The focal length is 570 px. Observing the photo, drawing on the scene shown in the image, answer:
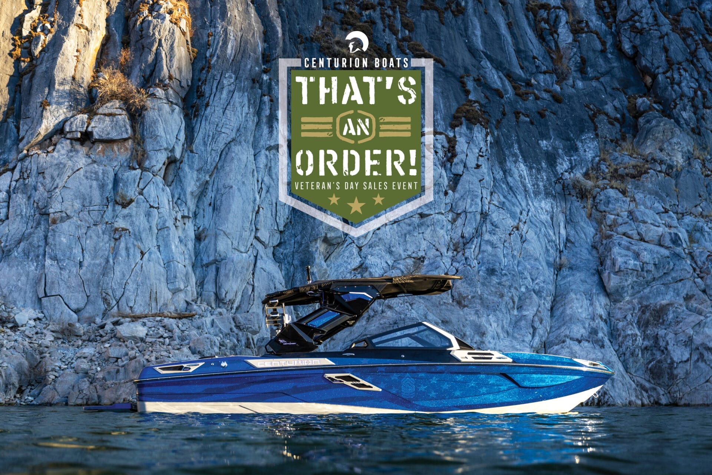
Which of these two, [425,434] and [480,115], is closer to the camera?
[425,434]

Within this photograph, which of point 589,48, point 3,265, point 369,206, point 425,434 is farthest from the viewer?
point 589,48

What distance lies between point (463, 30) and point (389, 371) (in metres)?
25.2

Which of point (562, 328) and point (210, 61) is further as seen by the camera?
point (210, 61)

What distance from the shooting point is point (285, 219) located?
2300cm

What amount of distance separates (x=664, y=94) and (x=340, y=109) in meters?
16.6

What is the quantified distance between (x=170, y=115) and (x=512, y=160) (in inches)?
587

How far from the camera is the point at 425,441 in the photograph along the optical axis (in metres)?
6.66

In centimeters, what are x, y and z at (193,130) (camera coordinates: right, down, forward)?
(-658, -432, 2322)

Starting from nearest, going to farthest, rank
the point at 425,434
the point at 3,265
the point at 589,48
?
the point at 425,434 → the point at 3,265 → the point at 589,48

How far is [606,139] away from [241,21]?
59.1 feet

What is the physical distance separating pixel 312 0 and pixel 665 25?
18456mm

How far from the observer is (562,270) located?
2262 centimetres

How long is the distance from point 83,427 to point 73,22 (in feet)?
67.5

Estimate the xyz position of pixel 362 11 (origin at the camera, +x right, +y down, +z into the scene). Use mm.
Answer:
(324, -11935, 30281)

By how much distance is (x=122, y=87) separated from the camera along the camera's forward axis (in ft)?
72.5

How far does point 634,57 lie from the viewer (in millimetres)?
30422

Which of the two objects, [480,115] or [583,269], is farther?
[480,115]

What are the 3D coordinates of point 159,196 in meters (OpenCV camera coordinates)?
(-7.08, -1.46, 20.59)

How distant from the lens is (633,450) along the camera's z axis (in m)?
6.14

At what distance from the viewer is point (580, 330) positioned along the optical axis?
19.6 metres

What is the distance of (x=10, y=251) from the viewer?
19.3m

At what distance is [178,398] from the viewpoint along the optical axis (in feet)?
33.5
